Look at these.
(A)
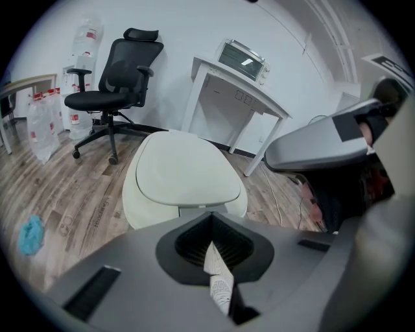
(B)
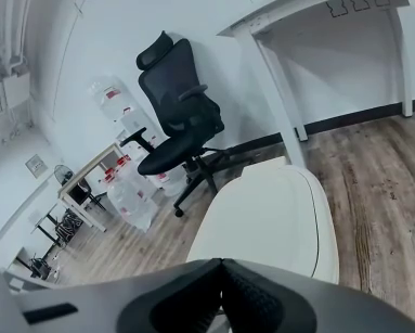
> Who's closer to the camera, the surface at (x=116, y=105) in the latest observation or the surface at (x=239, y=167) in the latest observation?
the surface at (x=239, y=167) in the latest observation
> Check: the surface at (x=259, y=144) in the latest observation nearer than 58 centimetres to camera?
nope
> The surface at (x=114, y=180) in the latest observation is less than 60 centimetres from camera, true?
nope
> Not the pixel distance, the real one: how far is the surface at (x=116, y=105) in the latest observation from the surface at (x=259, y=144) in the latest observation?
134.3 centimetres
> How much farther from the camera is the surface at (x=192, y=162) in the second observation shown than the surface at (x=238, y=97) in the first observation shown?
35.5 centimetres
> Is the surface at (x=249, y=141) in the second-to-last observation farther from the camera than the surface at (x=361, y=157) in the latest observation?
yep
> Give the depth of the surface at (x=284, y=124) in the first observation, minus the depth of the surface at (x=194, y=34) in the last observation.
35.6 centimetres
